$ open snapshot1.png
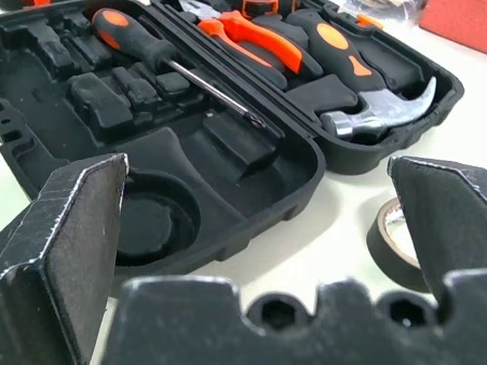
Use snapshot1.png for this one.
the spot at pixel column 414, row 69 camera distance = 12 inches
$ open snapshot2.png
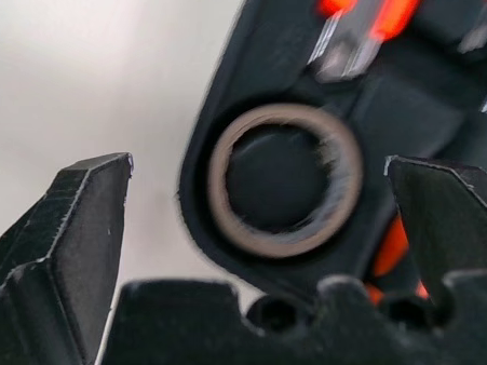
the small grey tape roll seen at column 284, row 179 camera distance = 5 inches
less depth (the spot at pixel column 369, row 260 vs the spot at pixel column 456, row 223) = the spot at pixel column 456, row 223
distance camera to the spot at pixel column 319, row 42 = 5 inches
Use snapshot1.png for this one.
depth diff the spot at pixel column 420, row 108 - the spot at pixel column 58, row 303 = 9 inches
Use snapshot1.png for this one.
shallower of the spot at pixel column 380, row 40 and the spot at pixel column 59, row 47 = the spot at pixel column 59, row 47
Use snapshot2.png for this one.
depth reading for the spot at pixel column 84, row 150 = 6 inches
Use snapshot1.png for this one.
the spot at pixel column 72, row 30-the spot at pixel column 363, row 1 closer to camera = the spot at pixel column 72, row 30
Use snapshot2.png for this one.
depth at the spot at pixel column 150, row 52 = 6 inches
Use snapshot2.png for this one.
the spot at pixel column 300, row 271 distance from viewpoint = 5 inches
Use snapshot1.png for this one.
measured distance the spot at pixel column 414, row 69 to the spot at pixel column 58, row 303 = 12 inches
